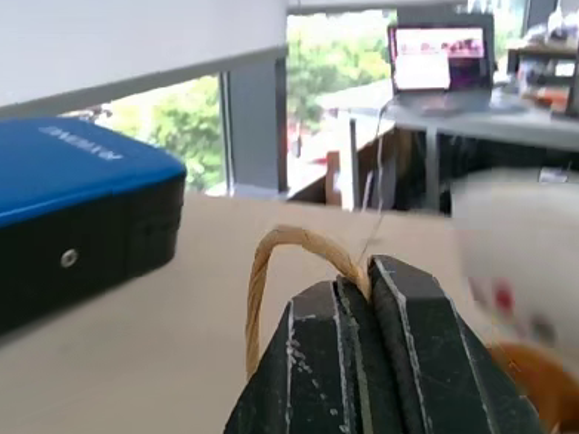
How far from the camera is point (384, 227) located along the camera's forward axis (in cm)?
63.8

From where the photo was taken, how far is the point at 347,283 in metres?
0.090

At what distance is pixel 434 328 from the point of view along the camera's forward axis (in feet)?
0.228

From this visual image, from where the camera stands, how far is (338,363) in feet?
0.214

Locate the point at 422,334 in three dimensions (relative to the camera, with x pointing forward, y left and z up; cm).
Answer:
(6.8, -1.6, -1.4)

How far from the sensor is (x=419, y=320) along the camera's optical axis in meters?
0.071

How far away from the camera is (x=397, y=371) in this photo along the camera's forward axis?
0.066 meters

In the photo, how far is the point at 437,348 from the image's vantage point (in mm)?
66

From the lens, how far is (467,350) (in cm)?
6.7

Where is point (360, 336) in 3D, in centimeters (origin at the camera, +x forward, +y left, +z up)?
(7.5, -0.9, -1.6)

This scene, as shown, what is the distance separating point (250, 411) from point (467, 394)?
23 mm

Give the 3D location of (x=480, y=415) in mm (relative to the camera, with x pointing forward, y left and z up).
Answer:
(59, -20, -21)

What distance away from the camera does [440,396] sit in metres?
0.060
